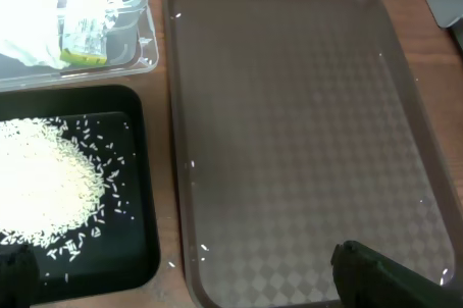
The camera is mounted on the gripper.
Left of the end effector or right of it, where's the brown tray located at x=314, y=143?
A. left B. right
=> B.
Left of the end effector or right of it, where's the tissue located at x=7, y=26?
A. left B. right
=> A.
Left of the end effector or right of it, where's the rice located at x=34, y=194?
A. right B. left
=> B.
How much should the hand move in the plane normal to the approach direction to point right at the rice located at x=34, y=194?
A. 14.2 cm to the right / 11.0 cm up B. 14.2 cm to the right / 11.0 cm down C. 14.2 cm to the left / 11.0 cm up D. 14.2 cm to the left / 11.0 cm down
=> D.
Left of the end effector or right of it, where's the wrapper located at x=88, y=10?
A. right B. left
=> B.
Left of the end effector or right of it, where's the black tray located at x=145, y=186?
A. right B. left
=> B.
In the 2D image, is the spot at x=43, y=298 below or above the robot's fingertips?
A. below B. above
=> A.
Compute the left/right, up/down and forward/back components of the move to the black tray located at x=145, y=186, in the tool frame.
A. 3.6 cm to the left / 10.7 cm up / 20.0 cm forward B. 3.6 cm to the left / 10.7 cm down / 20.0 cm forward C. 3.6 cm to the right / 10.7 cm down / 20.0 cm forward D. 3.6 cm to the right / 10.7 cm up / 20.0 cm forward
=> B.
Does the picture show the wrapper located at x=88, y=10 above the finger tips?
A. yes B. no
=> A.
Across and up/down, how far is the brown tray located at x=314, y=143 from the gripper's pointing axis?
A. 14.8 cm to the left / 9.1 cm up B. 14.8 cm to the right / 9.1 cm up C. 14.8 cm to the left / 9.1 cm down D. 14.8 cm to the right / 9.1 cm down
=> D.
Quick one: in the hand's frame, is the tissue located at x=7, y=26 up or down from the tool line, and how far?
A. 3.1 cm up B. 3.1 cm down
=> A.
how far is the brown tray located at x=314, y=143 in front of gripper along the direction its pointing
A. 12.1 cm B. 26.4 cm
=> B.
